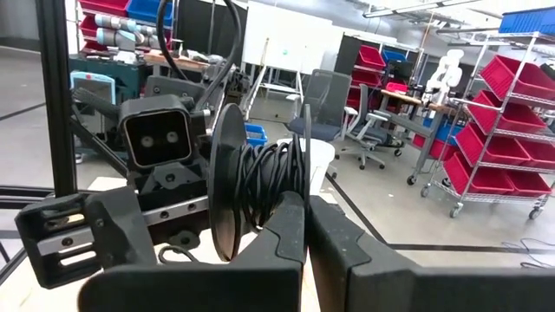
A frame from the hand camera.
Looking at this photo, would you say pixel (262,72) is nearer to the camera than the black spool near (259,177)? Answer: nope
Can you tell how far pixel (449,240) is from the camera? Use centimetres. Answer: about 236 cm
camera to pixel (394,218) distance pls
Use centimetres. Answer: about 253 cm
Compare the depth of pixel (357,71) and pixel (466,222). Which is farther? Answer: pixel (357,71)
